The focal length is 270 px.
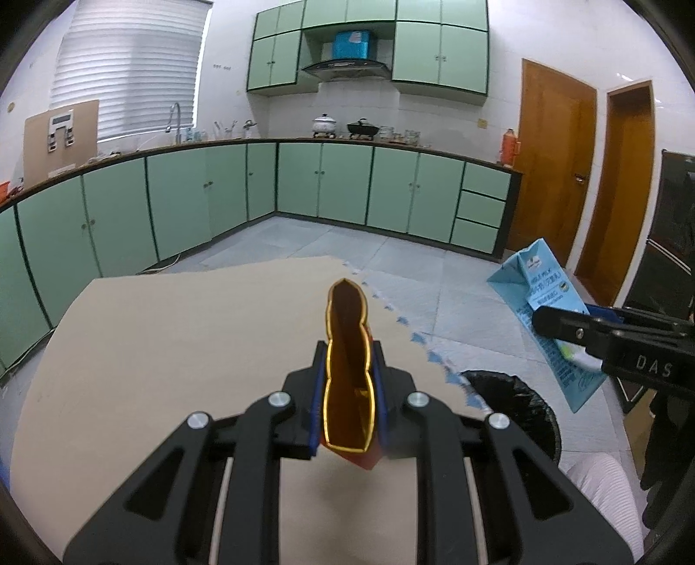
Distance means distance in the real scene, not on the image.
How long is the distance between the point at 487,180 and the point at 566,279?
2001mm

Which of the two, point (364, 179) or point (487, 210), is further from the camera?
point (364, 179)

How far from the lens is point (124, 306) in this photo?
32.6 cm

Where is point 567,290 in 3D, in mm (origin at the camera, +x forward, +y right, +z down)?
(149, 161, 3)

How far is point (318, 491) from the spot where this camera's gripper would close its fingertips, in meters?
0.130

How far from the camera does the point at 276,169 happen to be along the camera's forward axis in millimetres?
2340

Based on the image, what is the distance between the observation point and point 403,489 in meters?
0.165

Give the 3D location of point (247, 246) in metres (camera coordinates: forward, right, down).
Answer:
(1.881, -0.763, -0.297)

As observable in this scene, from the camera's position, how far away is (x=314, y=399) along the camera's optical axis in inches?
3.39

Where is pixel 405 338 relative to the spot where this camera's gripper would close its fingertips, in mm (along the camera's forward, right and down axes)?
(196, 69, 31)

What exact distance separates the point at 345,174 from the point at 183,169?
1.318 meters

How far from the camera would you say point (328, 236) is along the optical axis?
2.155 metres

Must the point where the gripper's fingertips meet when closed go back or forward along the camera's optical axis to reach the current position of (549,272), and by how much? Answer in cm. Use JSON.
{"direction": "forward", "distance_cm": 2.6}

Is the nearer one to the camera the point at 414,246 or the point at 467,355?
the point at 467,355

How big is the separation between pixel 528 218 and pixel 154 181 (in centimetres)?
313.6

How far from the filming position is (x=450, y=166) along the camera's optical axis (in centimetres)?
181.3

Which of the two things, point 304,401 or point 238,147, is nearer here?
point 304,401

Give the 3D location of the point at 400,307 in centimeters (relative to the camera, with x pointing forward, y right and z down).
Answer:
(134.3, 25.8, 10.7)

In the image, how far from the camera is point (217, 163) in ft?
5.368

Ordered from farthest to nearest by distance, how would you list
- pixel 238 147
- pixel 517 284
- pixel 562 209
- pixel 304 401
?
pixel 562 209, pixel 238 147, pixel 517 284, pixel 304 401

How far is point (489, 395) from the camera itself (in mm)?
559

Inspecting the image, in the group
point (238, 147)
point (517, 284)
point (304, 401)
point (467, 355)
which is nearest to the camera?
point (304, 401)

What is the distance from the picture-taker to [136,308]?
0.328 metres

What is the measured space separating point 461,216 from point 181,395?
7.048 ft

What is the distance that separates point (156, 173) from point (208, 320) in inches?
58.61

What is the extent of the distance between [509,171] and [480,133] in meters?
0.683

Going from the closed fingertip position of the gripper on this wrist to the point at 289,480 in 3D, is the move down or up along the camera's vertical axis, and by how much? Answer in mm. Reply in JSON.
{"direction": "down", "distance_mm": 119}
